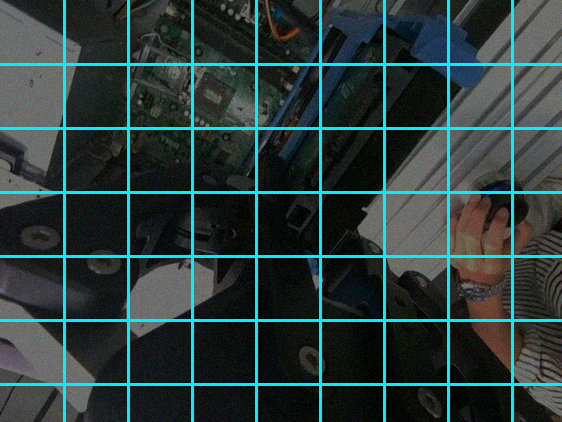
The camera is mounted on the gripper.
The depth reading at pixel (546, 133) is 44.9 cm.
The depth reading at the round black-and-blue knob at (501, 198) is 45.3 cm.
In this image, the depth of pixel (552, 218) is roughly 73.6 cm.
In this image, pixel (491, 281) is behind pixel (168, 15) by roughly 15.8 cm.
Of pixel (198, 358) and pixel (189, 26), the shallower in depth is pixel (198, 358).
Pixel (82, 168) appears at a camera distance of 38.7 cm.
